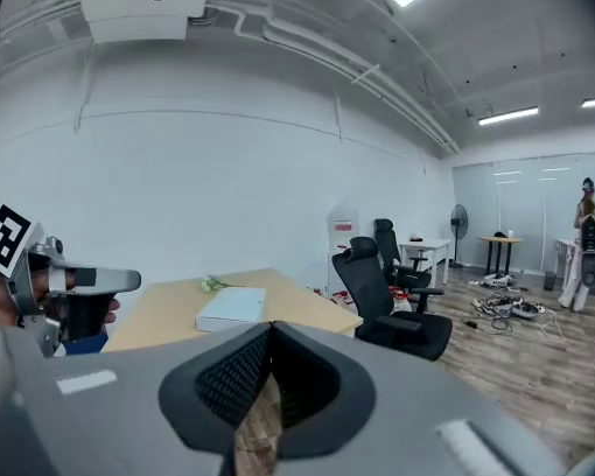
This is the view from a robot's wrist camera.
Input: Would you say point (202, 93) sits under 65 centimeters away from the camera?
Output: Nope.
Input: Estimate depth: point (253, 89).
Output: 142.2 centimeters.
Input: Compare the depth of point (414, 301) and point (219, 307); which is closer to the camera?
Output: Point (219, 307).
Input: If I'm looking through this camera, how far away is point (147, 183)?
Output: 101.9 centimeters.
Input: How far is point (144, 240) from me, looking through this camera?
Output: 102.2 centimeters.
Input: What's the distance between point (147, 183) and point (219, 307)?
Output: 111.8 centimeters.
Input: How far off is point (274, 191) from whoever took this picture?
Output: 156.1 centimeters.
